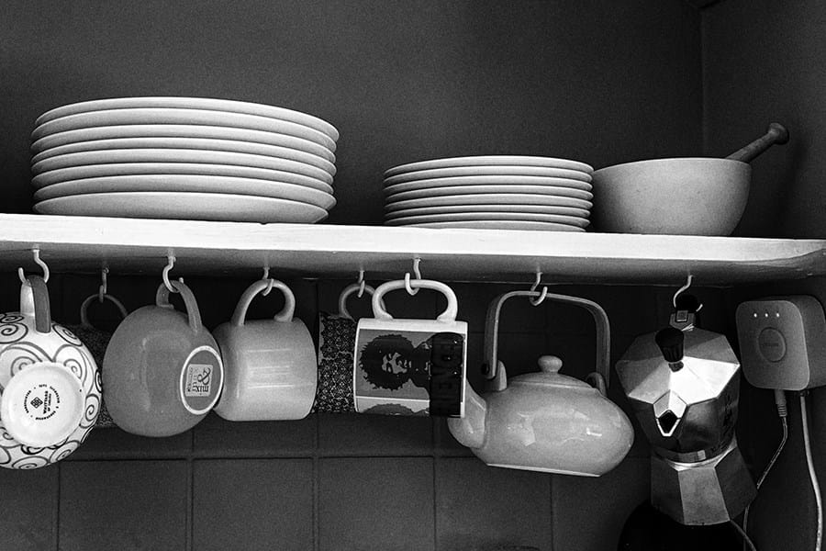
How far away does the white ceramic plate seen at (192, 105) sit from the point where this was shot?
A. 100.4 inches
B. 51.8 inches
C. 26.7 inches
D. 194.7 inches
B
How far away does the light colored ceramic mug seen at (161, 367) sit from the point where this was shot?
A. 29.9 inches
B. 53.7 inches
B
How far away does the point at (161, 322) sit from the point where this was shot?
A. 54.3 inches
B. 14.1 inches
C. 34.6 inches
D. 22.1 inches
A
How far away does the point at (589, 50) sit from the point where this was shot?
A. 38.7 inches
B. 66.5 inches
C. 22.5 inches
B
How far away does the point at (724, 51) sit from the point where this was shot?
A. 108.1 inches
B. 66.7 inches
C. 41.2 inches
B
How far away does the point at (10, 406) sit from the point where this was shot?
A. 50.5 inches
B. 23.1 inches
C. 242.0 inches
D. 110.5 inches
A
